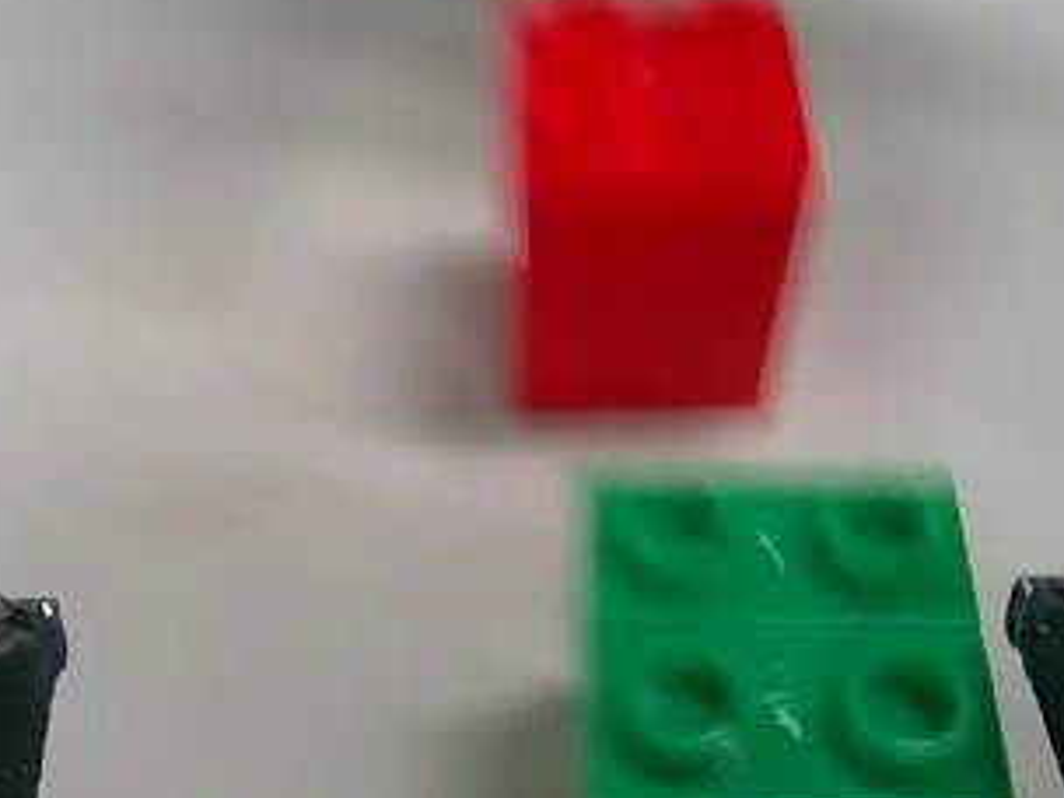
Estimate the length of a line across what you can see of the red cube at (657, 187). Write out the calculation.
True size ≈ 2.7 cm
Opposite edges: (519, 190), (806, 185)
Size in the image = √((806 - 519)² + (190 - 185)²) = 287 px
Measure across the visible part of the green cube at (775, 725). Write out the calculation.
True size ≈ 3.0 cm
Opposite edges: (589, 722), (998, 729)
Size in the image = √((998 - 589)² + (729 - 722)²) = 409 px
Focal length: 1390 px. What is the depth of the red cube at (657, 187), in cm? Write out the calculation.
Depth = focal length · true size / size in the image = 1390 · 2.7 / 287 = 13.1 cm
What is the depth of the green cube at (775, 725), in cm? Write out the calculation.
Depth = focal length · true size / size in the image = 1390 · 3.0 / 409 = 10.2 cm
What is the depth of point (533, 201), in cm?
13.3
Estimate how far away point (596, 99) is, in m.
0.137
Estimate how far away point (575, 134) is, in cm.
13.4
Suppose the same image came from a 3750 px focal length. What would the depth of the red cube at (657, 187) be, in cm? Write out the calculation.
Depth = focal length · true size / size in the image = 3750 · 2.7 / 287 = 35.3 cm
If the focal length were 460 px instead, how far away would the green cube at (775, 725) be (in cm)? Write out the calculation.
Depth = focal length · true size / size in the image = 460 · 3.0 / 409 = 3.4 cm
